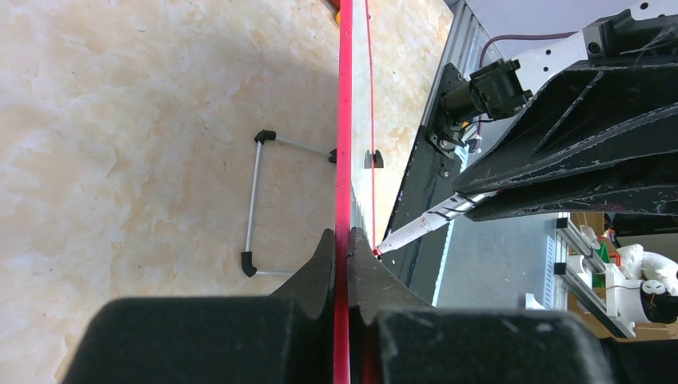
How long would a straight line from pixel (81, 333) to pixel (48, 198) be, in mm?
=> 104
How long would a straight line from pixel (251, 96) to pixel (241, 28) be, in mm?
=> 82
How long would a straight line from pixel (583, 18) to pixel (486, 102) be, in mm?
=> 398
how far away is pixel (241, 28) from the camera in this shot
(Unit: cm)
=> 39.3
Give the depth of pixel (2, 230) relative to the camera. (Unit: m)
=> 0.239
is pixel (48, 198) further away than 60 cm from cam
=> no
